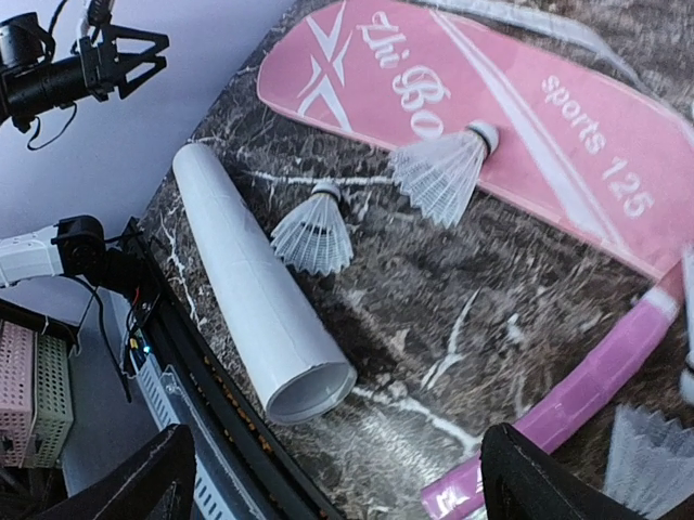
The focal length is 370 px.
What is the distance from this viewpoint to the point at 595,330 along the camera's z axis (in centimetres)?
17.5

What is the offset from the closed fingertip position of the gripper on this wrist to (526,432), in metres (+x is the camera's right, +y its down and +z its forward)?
(0.095, 0.035, 0.064)

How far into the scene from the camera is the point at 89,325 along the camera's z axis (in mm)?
625

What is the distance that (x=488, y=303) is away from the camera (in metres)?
0.22

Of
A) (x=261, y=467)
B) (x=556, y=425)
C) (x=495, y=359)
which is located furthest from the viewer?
(x=261, y=467)

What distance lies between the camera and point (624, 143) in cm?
18.6

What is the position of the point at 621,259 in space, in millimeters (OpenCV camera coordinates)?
(166, -1, 173)

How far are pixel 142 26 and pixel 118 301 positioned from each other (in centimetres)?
50.1

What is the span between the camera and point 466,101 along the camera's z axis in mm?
274

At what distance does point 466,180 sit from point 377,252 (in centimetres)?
9.5

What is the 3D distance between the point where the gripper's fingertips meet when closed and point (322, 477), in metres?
0.18

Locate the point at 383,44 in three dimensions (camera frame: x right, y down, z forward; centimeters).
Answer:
(5.4, -25.2, 38.2)

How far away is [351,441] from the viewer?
0.24 m

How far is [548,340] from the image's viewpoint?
19.0cm

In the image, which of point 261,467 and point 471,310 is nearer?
point 471,310

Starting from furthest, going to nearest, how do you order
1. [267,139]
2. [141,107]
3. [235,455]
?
[141,107]
[267,139]
[235,455]

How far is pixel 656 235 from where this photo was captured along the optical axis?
161 millimetres

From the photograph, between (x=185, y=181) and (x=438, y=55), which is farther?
(x=185, y=181)

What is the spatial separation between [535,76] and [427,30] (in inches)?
6.05

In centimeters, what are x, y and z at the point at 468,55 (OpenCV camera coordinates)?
(12.0, -18.7, 28.9)

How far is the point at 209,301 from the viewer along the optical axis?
1.302 feet

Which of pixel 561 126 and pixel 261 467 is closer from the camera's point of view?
pixel 561 126

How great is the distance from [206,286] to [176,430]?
343 mm

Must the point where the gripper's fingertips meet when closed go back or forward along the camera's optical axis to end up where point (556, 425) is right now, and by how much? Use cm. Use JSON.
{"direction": "forward", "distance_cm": 5.6}

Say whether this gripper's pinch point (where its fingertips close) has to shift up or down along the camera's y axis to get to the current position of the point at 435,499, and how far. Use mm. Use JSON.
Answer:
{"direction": "down", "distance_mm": 76}

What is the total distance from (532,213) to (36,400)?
789mm

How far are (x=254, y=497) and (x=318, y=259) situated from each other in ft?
0.70
